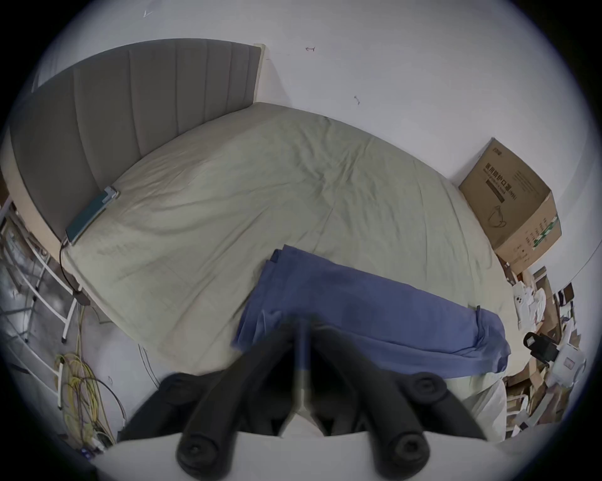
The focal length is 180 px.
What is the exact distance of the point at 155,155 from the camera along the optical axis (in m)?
0.352

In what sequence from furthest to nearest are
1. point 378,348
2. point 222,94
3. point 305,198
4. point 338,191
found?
1. point 222,94
2. point 338,191
3. point 305,198
4. point 378,348

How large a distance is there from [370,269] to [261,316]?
0.632 feet

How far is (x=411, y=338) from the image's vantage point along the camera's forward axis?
22.3 cm

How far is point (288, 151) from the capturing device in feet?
1.536

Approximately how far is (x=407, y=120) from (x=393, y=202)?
770 mm

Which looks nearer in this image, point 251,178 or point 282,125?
point 251,178

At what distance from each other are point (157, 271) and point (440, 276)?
0.542 meters

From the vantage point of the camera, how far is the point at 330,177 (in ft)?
1.416

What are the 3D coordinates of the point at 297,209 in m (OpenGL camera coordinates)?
(-0.007, 0.060, -0.332)

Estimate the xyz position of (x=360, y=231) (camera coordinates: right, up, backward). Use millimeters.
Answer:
(117, 19, -338)

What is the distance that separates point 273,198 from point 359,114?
35.61 inches

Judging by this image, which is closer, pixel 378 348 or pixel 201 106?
pixel 378 348

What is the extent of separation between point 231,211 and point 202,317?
0.181 m

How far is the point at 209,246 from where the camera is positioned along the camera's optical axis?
0.242 meters

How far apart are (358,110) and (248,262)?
104.8cm

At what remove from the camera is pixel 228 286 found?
8.45 inches

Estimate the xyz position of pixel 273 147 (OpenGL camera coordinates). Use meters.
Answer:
(-0.079, 0.269, -0.466)

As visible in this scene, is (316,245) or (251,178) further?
(251,178)

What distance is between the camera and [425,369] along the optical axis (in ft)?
0.627

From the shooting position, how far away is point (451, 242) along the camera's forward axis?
16.93 inches

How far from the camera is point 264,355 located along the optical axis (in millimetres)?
65

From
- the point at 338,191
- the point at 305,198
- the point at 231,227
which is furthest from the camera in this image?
the point at 338,191
